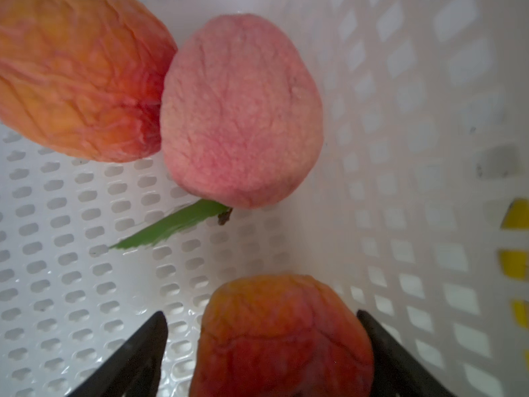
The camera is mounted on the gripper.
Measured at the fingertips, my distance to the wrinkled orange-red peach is 3 cm.
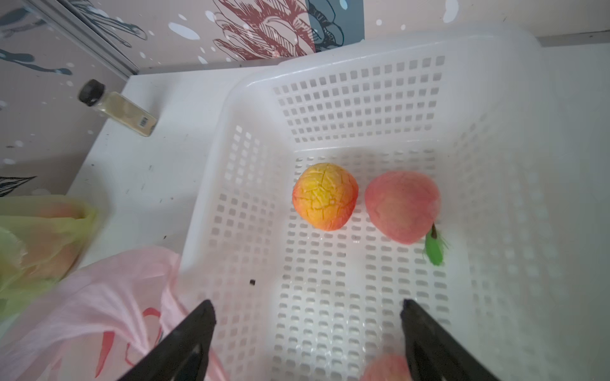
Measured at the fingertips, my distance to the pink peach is 12 cm.
